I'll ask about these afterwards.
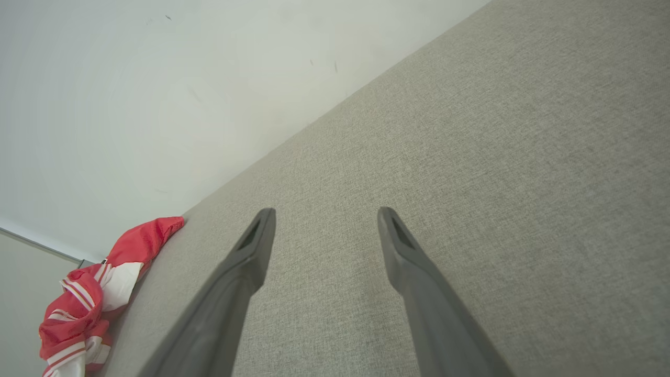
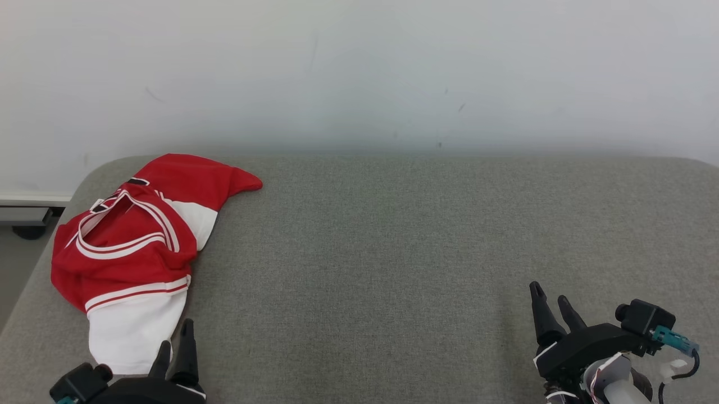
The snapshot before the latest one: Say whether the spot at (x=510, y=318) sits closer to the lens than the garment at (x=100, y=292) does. yes
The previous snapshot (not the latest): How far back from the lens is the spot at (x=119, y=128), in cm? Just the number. 56.6
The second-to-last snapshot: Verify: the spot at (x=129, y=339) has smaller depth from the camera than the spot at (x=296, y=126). yes
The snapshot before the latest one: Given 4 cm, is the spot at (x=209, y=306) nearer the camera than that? no
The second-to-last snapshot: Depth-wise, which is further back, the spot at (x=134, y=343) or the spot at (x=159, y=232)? spot at (x=159, y=232)
